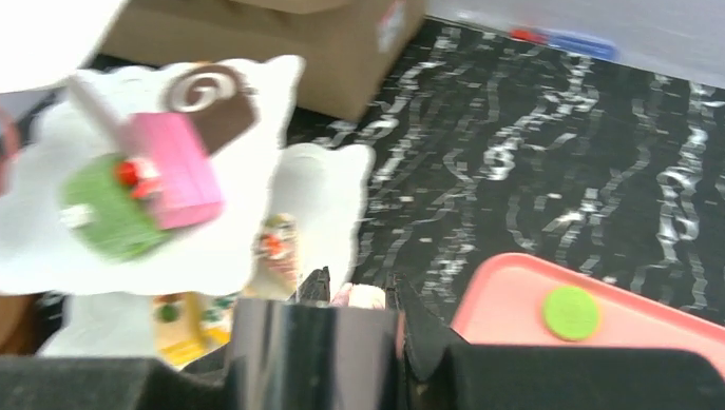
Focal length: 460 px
### For my depth test, please say which of point (368, 279) and point (156, 138) is the farther object.
Point (368, 279).

### Point (435, 392) or the green pastry, which one's closer?
Point (435, 392).

### How far away from the viewer does the pink cake sit?
272 millimetres.

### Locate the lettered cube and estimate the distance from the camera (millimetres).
Not found.

### Point (335, 62) from point (582, 241), distance?
269 millimetres.

